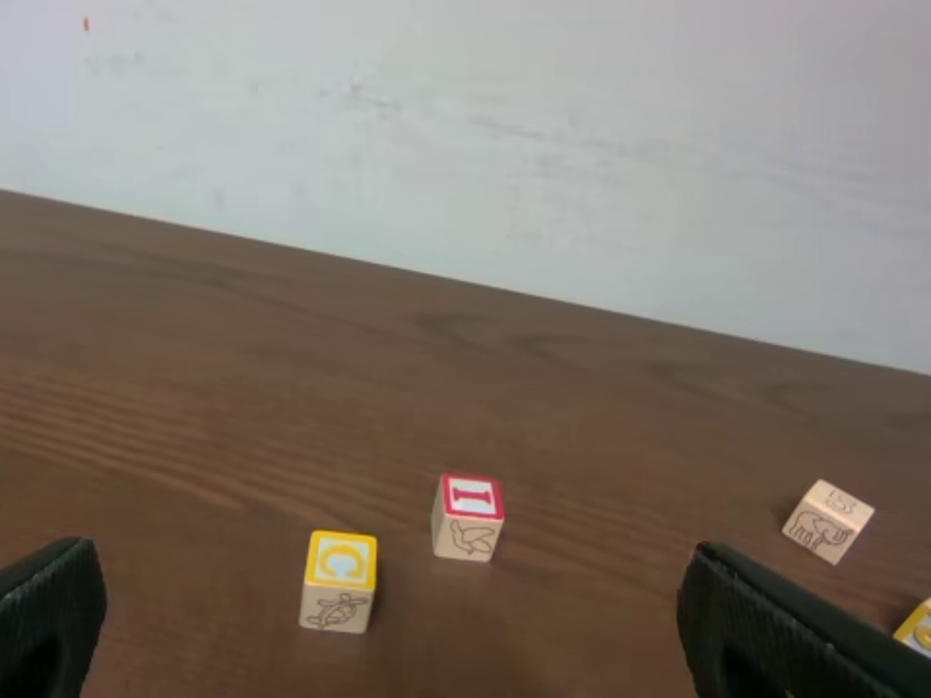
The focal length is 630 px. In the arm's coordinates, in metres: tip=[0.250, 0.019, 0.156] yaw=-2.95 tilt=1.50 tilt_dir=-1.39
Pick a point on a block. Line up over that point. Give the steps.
Block: pixel (340, 569)
Going straight down, the gripper lands: below the image
Error right in the image ≈ 0.000 m
Error up in the image ≈ 0.117 m
Image right, in the arm's axes = (cos(yaw), sin(yaw)) = (cos(-2.95), sin(-2.95)) = (-0.982, -0.190)
Image up, in the arm's axes = (-sin(yaw), cos(yaw)) = (0.190, -0.982)
Move = error right × image right + error up × image up = 0.000 × (-0.982, -0.190) + 0.117 × (0.190, -0.982) = (0.022, -0.115) m
Target = tip + move = (0.250, 0.019) + (0.022, -0.115) = (0.272, -0.096) m
Distance to move = √(0.022² + (-0.115)²) = 0.117 m
Lined up before the move (within 0.02 m)? 0.117 ≥ 0.02, so no
